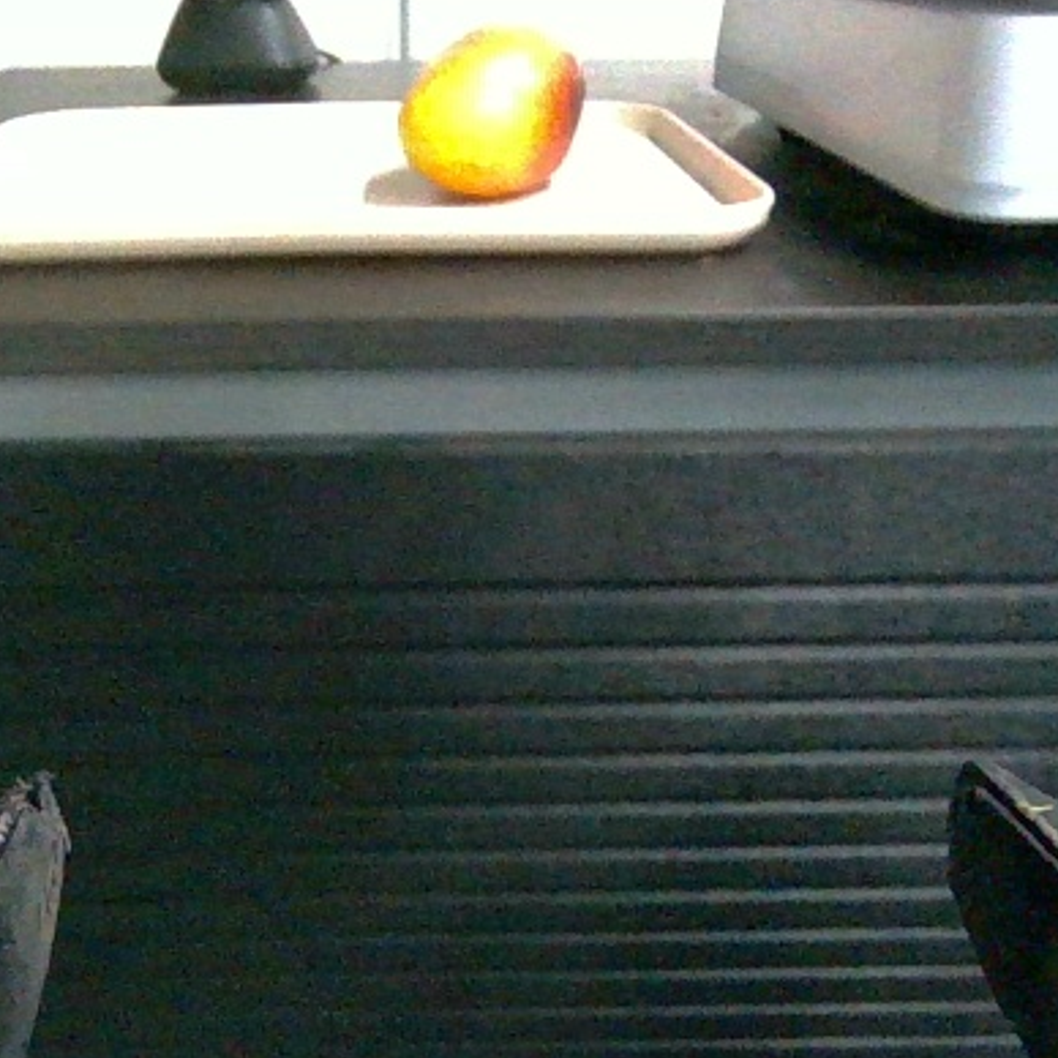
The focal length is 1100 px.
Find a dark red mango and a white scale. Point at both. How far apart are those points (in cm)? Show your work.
Dark red mango: pixel (492, 113), depth: about 38.1 cm
White scale: pixel (993, 80), depth: about 30.0 cm
Offset in the image plane: about 13.3 cm
Depth offset = 38.1 - 30.0 = 8.1 cm
Total distance = sqrt(offset in the image plane^2 + depth offset^2) = sqrt(13.3^2 + 8.1^2) = 15.6 cm
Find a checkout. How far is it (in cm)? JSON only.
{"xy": [377, 677], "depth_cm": 35.5}
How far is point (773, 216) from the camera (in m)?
0.39
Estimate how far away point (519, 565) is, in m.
0.34
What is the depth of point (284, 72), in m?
0.68
